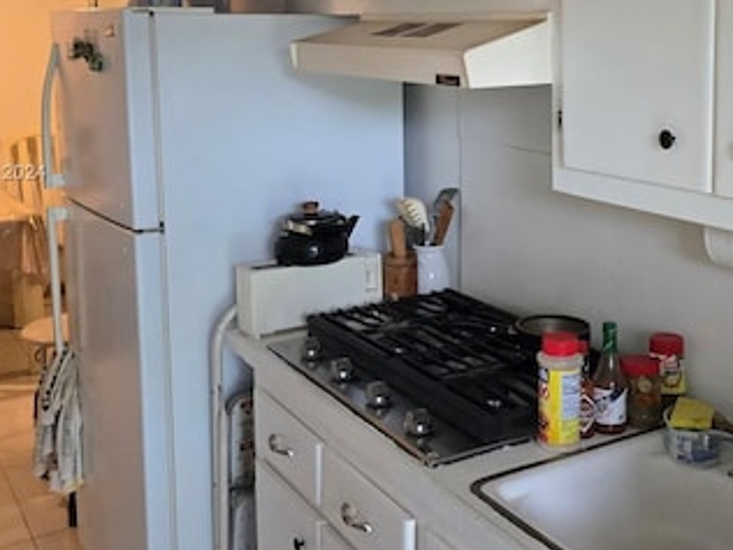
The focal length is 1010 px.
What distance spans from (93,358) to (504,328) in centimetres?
126

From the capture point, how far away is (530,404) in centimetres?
196

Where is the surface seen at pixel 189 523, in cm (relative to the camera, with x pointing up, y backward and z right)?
(-64, -278, -45)

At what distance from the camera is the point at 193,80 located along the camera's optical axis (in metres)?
2.52

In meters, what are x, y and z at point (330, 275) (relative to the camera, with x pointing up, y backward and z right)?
(0.00, -2.62, -0.09)

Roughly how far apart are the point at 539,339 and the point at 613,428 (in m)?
0.35

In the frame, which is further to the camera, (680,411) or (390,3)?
(390,3)

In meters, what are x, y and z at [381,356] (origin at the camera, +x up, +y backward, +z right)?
(-0.17, -2.21, 0.04)

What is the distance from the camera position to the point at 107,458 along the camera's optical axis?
9.76 feet

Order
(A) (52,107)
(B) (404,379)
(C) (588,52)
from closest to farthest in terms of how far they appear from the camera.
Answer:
(C) (588,52), (B) (404,379), (A) (52,107)

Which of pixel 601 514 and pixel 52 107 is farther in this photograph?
pixel 52 107

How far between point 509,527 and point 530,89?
1076 millimetres

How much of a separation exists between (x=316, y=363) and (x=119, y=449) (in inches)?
30.2

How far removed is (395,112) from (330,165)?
25 centimetres

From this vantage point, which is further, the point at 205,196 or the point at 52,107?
the point at 52,107

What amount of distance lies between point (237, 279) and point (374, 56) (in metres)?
0.78

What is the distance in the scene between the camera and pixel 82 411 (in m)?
3.15

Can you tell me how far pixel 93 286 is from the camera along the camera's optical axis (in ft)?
9.60

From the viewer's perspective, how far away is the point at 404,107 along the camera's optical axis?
9.45ft

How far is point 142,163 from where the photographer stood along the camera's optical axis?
253 cm

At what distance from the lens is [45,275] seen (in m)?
5.06

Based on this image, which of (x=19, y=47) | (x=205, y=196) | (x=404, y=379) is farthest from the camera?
(x=19, y=47)

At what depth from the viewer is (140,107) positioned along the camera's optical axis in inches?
98.1
